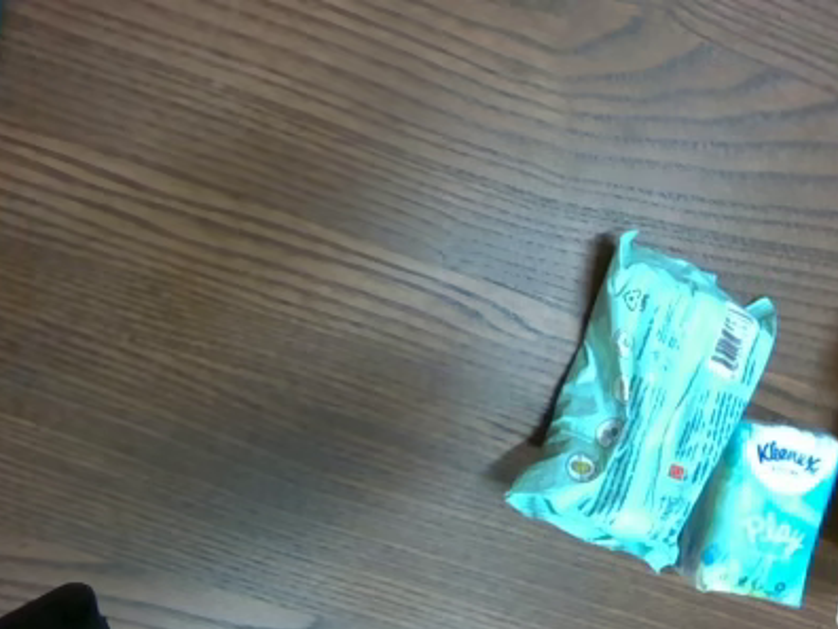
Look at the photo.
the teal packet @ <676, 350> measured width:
6.9 cm
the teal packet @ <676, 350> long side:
12.0 cm
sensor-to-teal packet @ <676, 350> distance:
27.3 cm
